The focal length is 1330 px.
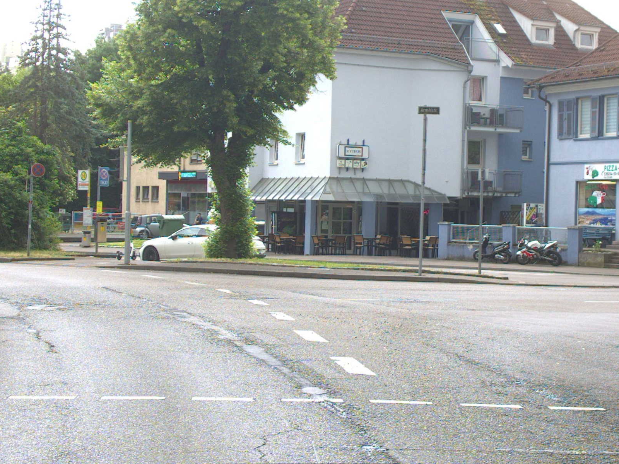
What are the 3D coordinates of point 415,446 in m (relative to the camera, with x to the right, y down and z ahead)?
(0.69, 1.39, 8.65)

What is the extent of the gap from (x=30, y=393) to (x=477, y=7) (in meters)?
53.6

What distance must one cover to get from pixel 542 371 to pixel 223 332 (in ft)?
14.9

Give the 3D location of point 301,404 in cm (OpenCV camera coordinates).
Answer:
(-6, 134, 1036)

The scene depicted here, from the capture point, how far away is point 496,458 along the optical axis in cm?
835

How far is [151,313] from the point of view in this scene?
1922 cm

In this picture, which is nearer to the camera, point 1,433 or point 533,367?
point 1,433

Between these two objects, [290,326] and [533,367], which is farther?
[290,326]

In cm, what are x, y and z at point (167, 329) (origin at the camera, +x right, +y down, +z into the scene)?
(-179, 122, 1672)

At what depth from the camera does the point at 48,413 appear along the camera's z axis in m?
9.66

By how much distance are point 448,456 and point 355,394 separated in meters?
2.85

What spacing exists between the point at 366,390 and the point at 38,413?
294cm

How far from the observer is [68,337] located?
1554cm

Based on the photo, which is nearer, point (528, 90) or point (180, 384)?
point (180, 384)

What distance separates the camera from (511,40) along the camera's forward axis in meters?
61.0

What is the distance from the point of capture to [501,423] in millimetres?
9767

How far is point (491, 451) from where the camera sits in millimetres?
8571

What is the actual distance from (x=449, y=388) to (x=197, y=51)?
29.5 meters

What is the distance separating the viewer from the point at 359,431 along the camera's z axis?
361 inches

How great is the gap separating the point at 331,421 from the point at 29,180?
3591cm

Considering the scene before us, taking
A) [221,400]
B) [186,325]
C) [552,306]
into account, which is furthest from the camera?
[552,306]

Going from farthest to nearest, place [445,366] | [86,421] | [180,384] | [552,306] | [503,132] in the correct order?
[503,132], [552,306], [445,366], [180,384], [86,421]

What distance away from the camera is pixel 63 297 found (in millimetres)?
22104
